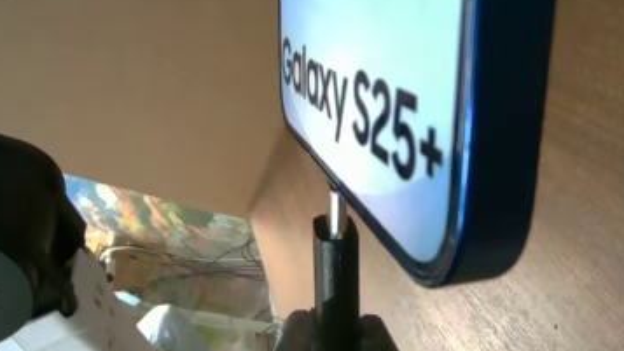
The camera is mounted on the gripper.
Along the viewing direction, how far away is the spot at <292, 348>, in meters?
0.079 m
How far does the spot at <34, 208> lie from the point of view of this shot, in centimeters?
27.8 cm
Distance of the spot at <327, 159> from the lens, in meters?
0.084 m
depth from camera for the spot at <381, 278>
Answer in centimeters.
54.3 cm
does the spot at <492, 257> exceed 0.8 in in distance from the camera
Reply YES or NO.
YES
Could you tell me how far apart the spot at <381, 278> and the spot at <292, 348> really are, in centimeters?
47.5 cm
